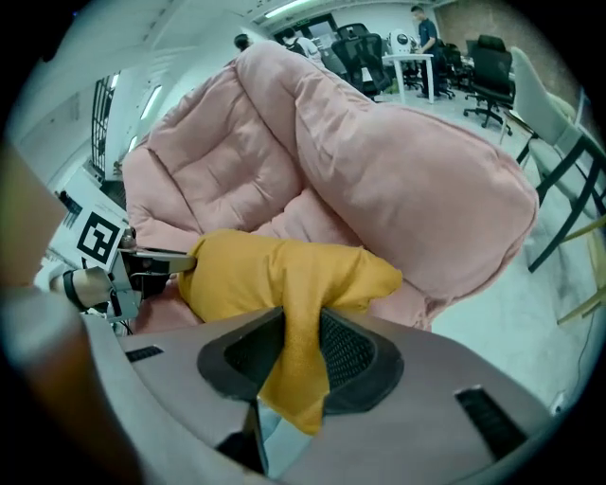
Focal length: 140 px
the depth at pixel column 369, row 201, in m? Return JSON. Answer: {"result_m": 0.133}
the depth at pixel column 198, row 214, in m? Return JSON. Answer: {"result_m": 0.379}
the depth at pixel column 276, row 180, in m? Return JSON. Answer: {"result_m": 0.361}
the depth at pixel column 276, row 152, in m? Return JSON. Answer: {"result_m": 0.343}
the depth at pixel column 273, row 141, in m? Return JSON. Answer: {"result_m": 0.336}
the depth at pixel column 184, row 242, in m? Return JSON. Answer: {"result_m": 0.324}
